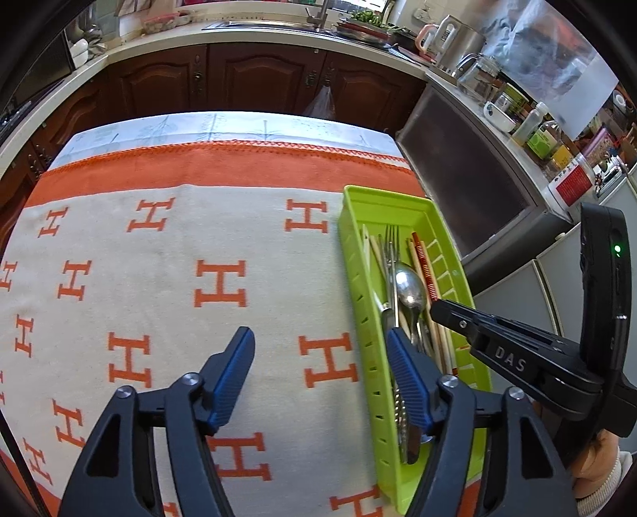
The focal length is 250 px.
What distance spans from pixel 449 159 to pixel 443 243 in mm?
549

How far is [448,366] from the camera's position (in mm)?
203

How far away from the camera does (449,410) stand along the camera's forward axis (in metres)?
0.061

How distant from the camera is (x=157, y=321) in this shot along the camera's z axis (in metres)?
0.172

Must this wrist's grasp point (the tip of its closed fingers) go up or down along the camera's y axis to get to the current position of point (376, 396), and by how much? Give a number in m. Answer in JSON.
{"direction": "down", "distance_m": 0.064}

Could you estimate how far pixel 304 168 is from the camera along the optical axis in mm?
297

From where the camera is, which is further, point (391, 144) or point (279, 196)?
point (391, 144)

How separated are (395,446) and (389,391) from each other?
0.044 m

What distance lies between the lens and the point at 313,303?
0.217m

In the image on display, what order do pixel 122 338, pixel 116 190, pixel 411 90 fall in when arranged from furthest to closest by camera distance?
pixel 411 90 → pixel 116 190 → pixel 122 338

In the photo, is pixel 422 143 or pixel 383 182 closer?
pixel 383 182

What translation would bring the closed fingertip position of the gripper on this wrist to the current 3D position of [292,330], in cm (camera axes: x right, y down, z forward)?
(-2.1, 1.6, 7.0)

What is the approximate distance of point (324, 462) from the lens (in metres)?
0.153

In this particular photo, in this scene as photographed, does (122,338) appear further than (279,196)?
No

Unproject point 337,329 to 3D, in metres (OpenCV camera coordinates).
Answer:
(0.017, 0.053, 0.211)

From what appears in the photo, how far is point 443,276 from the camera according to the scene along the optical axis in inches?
9.58

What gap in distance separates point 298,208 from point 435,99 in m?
0.742

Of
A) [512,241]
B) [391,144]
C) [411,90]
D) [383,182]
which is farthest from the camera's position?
[411,90]

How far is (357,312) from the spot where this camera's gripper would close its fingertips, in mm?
90

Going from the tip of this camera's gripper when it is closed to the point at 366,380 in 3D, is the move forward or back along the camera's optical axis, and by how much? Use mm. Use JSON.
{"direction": "forward", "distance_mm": 58}

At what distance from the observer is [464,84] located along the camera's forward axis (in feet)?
1.870

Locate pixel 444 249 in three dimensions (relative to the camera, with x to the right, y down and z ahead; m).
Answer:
(0.141, -0.023, 0.243)

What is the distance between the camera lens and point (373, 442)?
0.548 ft

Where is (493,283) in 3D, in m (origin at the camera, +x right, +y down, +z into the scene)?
(0.496, 0.039, 0.556)

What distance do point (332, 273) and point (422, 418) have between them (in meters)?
0.177

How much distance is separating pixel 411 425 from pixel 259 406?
0.127 m

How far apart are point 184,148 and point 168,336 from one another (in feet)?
0.802
